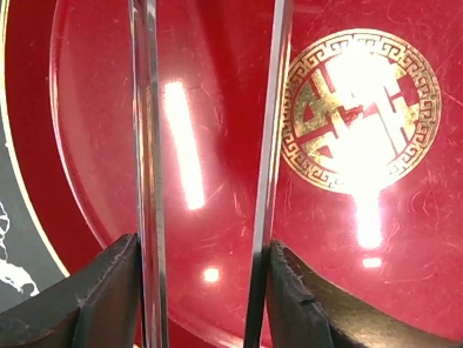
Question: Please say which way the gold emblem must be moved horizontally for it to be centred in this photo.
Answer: left

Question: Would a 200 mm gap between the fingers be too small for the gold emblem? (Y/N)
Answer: N

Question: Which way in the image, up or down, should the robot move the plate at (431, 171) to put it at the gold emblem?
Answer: up

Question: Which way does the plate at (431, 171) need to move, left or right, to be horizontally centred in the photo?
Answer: left

